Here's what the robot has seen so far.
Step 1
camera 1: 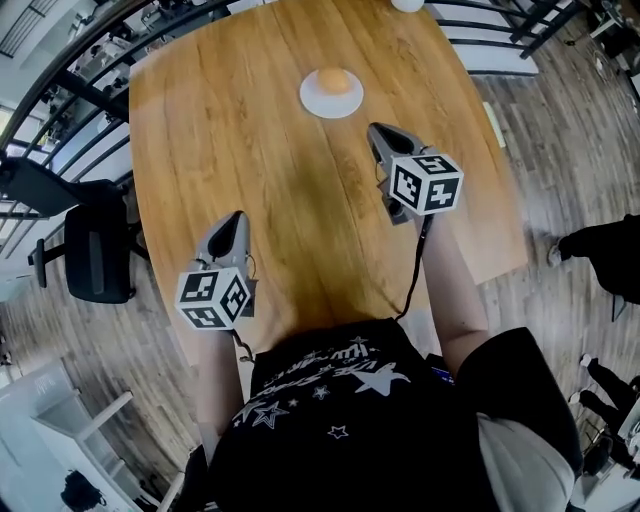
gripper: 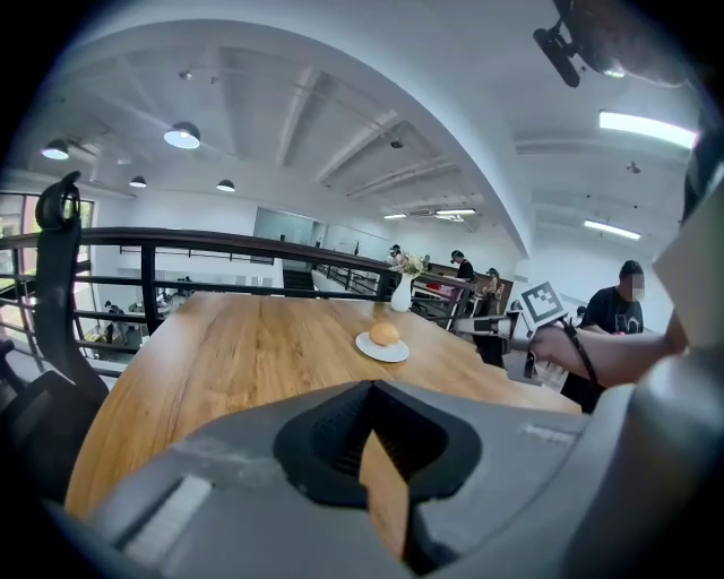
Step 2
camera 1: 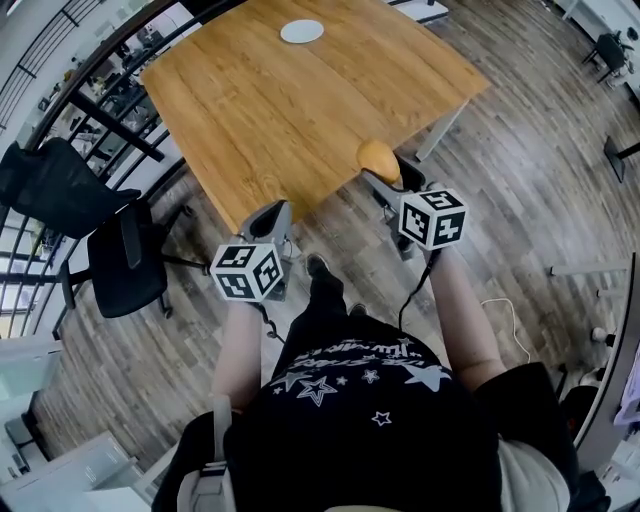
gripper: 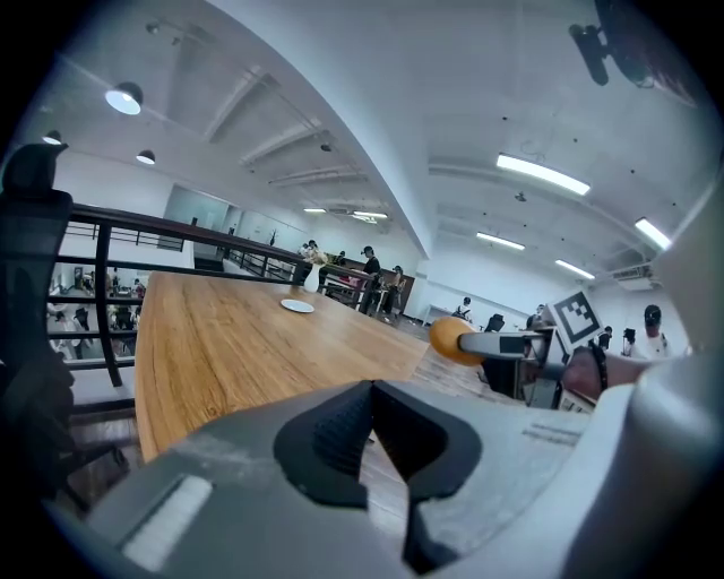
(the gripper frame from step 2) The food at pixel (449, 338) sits 217 millimetres from the camera.
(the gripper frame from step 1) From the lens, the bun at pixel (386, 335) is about 453 millimetres away.
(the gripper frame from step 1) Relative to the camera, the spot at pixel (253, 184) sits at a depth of 4382 millimetres.
